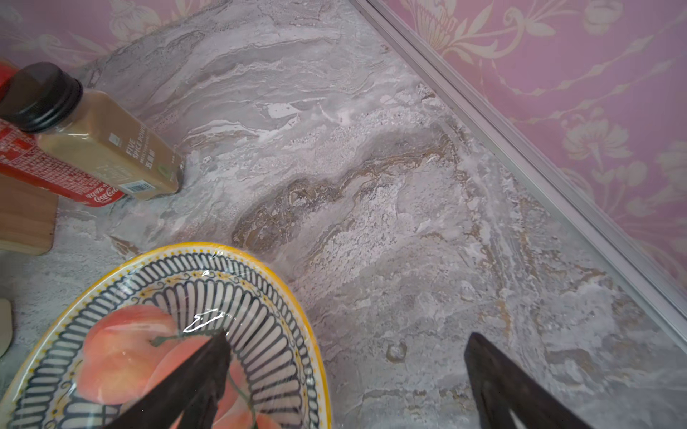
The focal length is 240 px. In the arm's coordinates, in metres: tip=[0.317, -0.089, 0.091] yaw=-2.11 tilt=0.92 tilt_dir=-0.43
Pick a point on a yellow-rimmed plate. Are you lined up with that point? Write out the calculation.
Yellow-rimmed plate: pixel (260, 297)
Where the gripper would land if lowered straight down: (360, 342)
Gap right in the picture ≈ -0.070 m
Gap up in the picture ≈ 0.026 m
Picture right, in the arm's axes = (cos(yaw), sin(yaw)) = (cos(-2.11), sin(-2.11)) = (-0.513, -0.858)
Picture up, in the arm's axes = (-sin(yaw), cos(yaw)) = (0.858, -0.513)
Move = gap right * picture right + gap up * picture up = -0.070 * (-0.513, -0.858) + 0.026 * (0.858, -0.513) = (0.058, 0.047) m
Goal = tip + move = (0.317, -0.089) + (0.058, 0.047) = (0.375, -0.042) m
Distance to move = sqrt(0.058^2 + 0.047^2) = 0.075 m
Lined up (within 0.02 m)? 0.075 >= 0.02, so no
